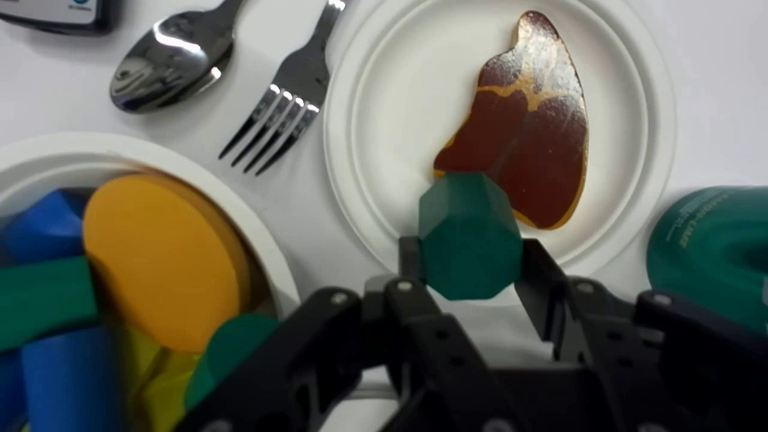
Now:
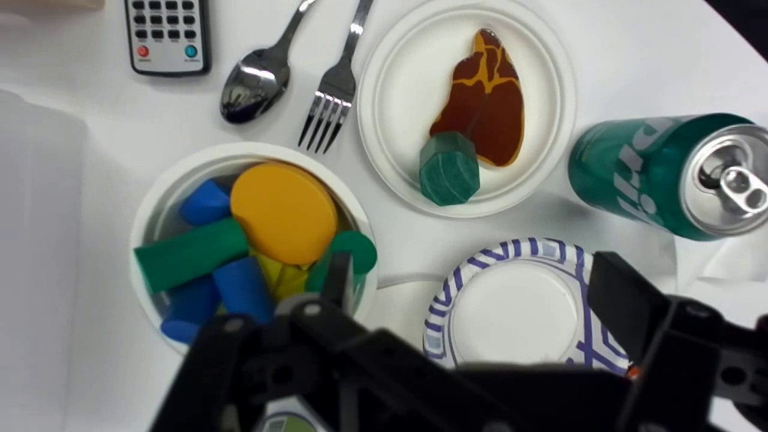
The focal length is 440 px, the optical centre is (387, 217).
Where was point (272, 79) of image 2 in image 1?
[201, 56]
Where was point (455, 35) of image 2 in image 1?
[487, 17]
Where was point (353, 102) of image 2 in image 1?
[322, 105]
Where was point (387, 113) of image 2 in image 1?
[370, 126]
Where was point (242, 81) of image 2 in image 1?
[145, 52]
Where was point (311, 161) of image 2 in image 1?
[216, 183]
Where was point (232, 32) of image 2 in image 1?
out of view
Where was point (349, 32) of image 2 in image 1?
[326, 4]
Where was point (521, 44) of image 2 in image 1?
[590, 41]
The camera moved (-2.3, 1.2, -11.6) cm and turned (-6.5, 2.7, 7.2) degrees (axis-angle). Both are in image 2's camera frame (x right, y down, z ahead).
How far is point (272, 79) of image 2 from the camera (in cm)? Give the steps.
Match in image 1: (201, 56)
Lens distortion: small
Corrected for the turn = (201, 56) rotated by (6.5, -2.7, -7.2) degrees = (143, 21)
Parallax in x = 143 - 272 = -129 px
Pixels from centre = 143 - 387 = -244 px
Depth = (focal length * move right - pixels from centre * move ahead) / parallax = (440 * (-2.3) - (-244) * (-11.6)) / (-129) = (-1012 - 2830.4) / (-129) = -3842.4 / (-129) = 29.8 cm
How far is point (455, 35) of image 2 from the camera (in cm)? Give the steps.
Match in image 1: (487, 17)
Lens distortion: small
Corrected for the turn = (487, 17) rotated by (6.5, -2.7, -7.2) degrees = (441, -55)
Parallax in y = -55 - 35 = -90 px
Pixels from centre = -55 - 217 = -272 px
Depth = (focal length * move down - pixels from centre * move ahead) / parallax = (440 * 1.2 - (-272) * (-11.6)) / (-90) = (528 - 3155.2) / (-90) = -2627.2 / (-90) = 29.2 cm
